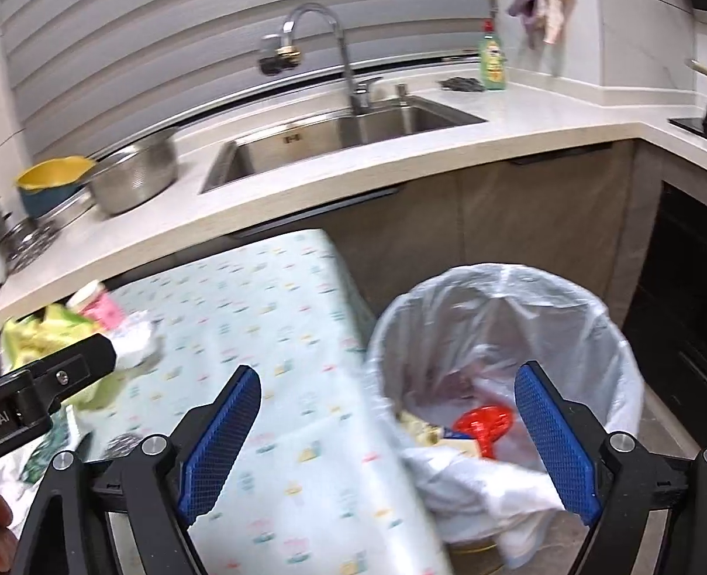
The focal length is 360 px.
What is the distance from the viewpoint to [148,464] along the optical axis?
0.07 meters

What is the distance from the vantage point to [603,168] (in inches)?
25.29

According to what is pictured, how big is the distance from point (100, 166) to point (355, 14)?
83.1 centimetres

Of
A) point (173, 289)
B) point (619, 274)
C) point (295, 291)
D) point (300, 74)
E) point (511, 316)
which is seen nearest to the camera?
point (511, 316)

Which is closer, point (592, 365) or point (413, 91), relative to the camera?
point (592, 365)

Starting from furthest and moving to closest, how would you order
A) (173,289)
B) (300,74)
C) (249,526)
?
(300,74) → (173,289) → (249,526)

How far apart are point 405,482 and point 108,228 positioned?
70.8 cm

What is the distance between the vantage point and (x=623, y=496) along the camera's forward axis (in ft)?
0.16

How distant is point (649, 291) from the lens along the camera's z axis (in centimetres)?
73.5

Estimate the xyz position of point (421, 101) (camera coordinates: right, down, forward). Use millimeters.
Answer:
(175, -504, 878)

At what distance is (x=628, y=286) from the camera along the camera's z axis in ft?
2.68

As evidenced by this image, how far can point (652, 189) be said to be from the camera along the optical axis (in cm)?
62.1

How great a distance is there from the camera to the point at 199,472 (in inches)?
2.86

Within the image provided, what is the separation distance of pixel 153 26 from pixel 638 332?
1690 mm

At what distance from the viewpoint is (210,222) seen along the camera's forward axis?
52.4cm

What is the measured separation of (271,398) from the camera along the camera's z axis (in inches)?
12.23

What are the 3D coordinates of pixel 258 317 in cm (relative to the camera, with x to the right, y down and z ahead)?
(-10.9, 3.5, 40.6)

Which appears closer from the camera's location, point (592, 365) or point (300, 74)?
point (592, 365)

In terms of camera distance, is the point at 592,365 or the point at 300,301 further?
the point at 300,301

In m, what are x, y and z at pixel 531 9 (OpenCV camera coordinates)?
(0.470, -0.770, 0.690)

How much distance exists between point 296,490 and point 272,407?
83 mm

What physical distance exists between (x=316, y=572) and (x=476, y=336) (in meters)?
0.33

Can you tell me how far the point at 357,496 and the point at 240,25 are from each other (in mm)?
1125
